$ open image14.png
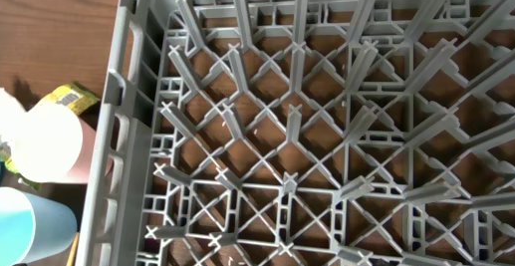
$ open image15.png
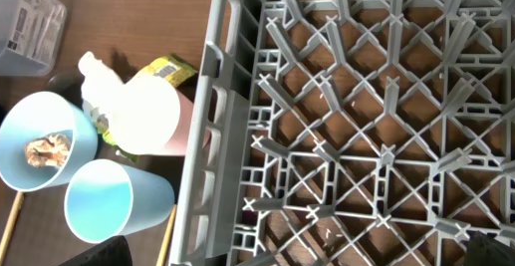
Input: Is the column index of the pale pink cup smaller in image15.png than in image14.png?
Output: no
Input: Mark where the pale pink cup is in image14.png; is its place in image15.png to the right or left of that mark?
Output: right
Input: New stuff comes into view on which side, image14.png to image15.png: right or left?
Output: left
